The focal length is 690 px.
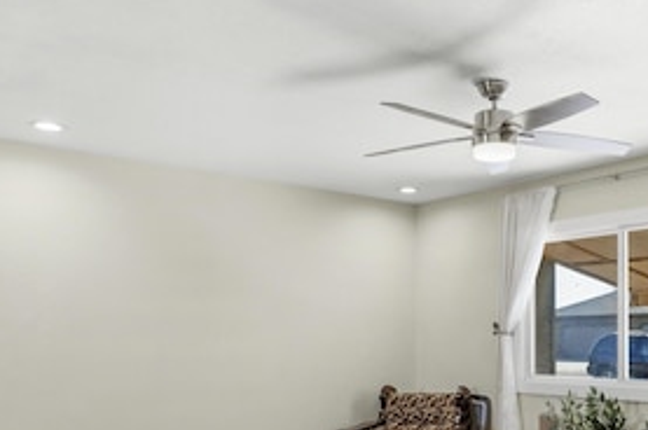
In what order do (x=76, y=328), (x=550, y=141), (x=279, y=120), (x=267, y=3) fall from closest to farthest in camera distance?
(x=267, y=3) → (x=550, y=141) → (x=279, y=120) → (x=76, y=328)

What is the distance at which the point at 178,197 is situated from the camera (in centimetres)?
539

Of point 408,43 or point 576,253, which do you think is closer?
point 408,43

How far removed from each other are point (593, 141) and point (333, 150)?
1902mm

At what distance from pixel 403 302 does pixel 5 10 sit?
4028 mm

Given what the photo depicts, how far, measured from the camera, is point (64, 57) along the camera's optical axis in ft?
11.5

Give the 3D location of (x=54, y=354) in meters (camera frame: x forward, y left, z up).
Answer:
(4.85, 1.69, -0.93)

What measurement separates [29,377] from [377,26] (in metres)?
3.31

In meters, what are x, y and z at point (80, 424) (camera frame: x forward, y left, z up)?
(4.84, 1.57, -1.41)

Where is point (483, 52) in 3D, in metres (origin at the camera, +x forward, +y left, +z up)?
(3.04, -0.70, 0.69)

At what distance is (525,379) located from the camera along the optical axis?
16.9ft

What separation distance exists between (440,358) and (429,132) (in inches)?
100

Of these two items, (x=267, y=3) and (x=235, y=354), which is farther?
(x=235, y=354)

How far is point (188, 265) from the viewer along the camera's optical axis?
5.35 m

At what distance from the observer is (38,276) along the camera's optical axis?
192 inches

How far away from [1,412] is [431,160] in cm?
316

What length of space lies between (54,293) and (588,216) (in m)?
3.65

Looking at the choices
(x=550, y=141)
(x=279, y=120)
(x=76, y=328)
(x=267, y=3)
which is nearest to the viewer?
(x=267, y=3)

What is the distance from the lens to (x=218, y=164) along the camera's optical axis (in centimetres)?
529

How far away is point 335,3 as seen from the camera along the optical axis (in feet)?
8.97

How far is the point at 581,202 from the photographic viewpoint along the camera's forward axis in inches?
192

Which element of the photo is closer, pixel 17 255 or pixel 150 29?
pixel 150 29

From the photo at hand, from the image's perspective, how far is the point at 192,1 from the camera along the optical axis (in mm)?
2838
